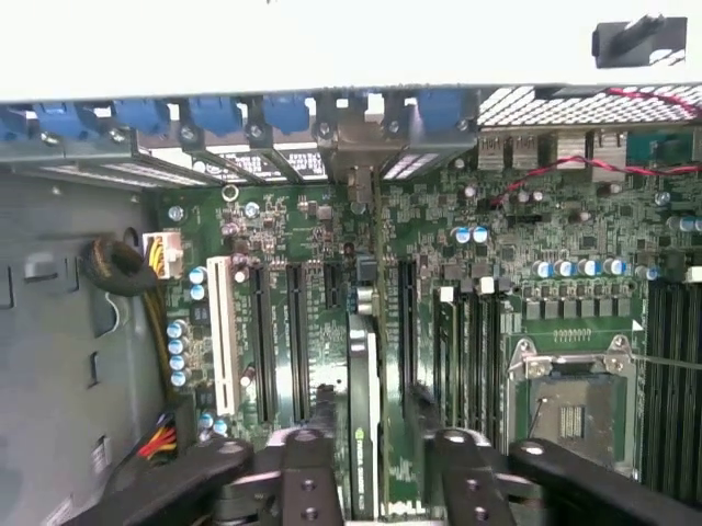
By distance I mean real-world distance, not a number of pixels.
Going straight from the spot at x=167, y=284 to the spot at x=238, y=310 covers 4.3 cm.
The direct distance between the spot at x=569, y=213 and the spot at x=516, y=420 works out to 12.3 cm.
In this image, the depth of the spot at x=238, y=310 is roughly 24.2 cm.
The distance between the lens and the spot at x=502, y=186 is 23.7 cm.
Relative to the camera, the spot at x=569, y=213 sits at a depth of 24.0 cm.
